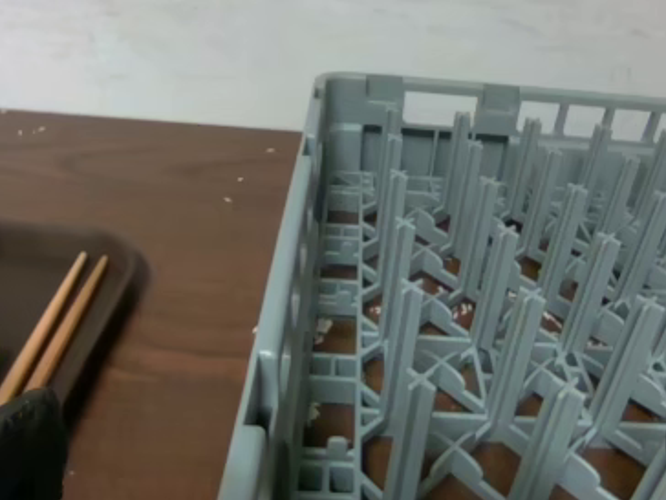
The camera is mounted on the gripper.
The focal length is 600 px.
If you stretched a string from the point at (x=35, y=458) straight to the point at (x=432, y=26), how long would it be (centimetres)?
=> ~52.5 cm
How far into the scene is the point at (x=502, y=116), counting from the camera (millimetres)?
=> It's 463 mm away.
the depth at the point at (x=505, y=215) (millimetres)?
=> Somewhere near 471 mm.
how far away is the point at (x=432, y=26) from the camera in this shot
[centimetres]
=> Somewhere near 53.7 cm.
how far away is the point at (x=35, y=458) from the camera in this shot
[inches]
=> About 3.5 in.
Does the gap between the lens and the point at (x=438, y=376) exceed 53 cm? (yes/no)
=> no
